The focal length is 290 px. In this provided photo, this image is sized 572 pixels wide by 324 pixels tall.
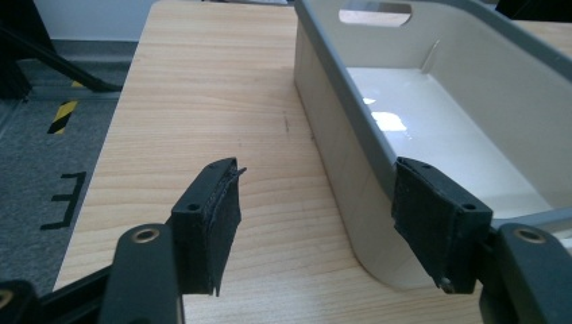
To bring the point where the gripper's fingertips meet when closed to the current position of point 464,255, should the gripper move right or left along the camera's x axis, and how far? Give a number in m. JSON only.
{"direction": "right", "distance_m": 0.034}

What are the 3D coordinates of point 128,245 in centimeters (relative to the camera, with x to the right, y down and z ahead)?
(-3.4, 1.8, 6.2)

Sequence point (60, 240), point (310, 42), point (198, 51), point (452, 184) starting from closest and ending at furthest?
point (452, 184)
point (310, 42)
point (198, 51)
point (60, 240)

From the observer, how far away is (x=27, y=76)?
1165 mm

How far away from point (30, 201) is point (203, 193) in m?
1.020

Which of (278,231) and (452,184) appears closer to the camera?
(452,184)

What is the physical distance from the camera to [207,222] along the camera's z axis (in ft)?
0.232

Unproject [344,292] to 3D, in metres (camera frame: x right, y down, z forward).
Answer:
(0.034, 0.077, 0.172)

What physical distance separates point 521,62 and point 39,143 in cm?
123.3

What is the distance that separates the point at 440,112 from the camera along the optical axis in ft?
1.001

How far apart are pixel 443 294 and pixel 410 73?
261 mm

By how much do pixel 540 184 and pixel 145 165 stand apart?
0.315 m

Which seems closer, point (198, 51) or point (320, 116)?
point (320, 116)

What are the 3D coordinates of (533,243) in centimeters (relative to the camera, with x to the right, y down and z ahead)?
(5.1, 1.7, 6.0)

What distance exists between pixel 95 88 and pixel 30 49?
212 mm

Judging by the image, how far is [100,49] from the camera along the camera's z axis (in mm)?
1267

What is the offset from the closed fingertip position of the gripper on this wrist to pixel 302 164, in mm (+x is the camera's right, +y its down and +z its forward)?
(4, -6, 124)

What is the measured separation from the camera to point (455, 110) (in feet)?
1.022

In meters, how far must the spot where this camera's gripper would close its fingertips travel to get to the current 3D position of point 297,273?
0.087

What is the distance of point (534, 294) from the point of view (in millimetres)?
49

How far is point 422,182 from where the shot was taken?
3.28 inches

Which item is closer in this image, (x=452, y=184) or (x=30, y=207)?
(x=452, y=184)

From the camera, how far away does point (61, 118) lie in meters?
1.041

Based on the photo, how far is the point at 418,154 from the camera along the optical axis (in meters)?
0.259

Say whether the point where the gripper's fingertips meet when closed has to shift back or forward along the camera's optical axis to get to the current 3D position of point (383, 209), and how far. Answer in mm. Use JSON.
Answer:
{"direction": "forward", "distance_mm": 23}

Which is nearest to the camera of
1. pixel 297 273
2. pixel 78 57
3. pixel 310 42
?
pixel 297 273

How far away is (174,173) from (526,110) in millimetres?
294
